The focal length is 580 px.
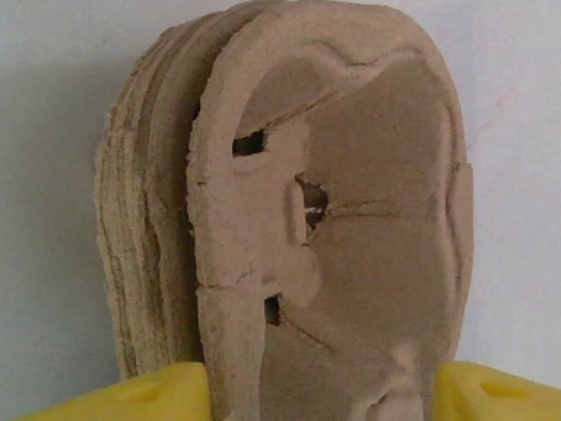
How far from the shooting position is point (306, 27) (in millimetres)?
110

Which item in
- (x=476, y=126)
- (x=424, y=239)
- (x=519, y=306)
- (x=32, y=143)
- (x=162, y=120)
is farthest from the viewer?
(x=519, y=306)

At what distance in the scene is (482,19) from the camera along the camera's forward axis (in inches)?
13.06

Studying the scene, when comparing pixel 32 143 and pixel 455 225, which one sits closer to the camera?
pixel 32 143

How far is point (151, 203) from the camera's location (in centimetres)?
9.2

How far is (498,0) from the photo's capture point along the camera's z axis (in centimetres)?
35.1

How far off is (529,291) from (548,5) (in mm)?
220

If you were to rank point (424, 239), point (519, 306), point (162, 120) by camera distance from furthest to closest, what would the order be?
1. point (519, 306)
2. point (424, 239)
3. point (162, 120)

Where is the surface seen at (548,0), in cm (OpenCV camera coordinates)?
(20.8, -16.3, 42.5)

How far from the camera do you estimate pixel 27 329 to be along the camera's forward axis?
0.139 m

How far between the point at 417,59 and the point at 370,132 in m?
0.026

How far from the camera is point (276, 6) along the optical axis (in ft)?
0.348

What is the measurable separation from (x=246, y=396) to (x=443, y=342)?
82 millimetres

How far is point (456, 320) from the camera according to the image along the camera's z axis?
16.7cm

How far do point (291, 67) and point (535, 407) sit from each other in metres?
0.074

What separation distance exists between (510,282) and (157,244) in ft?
1.081

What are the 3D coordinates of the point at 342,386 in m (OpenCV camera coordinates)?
(0.015, 0.042, 0.140)

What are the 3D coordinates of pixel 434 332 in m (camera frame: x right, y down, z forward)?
(0.045, 0.035, 0.166)

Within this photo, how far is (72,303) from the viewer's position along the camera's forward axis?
147mm

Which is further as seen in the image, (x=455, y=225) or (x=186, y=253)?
(x=455, y=225)

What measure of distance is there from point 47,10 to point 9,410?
0.308ft

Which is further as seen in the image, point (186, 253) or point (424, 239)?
point (424, 239)

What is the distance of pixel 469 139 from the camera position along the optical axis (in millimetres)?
321
